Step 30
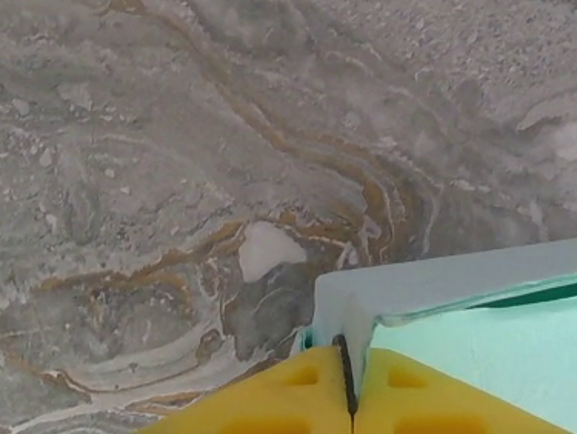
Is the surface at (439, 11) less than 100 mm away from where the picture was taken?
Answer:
no
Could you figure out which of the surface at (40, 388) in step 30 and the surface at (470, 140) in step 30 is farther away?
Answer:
the surface at (470, 140) in step 30
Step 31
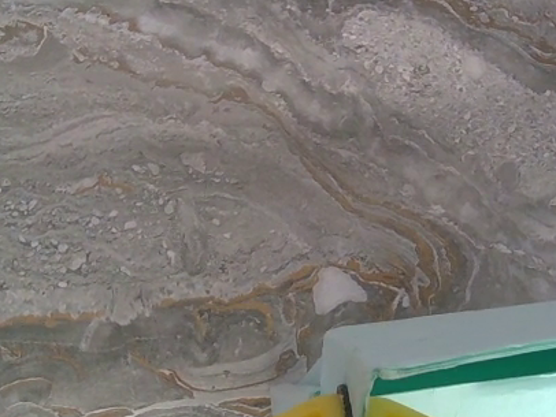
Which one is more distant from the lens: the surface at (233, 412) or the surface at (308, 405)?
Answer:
the surface at (233, 412)
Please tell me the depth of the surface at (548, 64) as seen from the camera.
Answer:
254 mm
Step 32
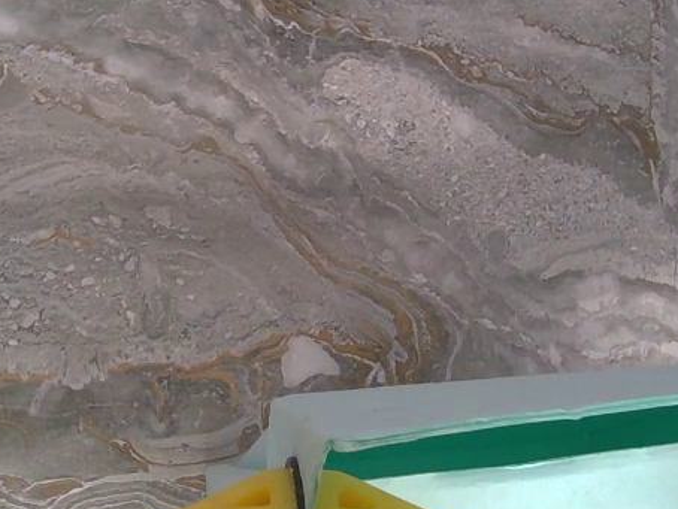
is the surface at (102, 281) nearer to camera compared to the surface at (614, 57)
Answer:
yes
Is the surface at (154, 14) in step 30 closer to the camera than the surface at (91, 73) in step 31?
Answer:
yes
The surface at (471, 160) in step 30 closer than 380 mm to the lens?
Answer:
yes
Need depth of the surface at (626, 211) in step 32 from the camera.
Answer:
278 mm
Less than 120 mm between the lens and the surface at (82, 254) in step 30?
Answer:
no
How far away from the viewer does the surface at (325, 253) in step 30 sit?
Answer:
203 mm
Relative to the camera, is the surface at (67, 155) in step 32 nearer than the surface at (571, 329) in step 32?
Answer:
yes
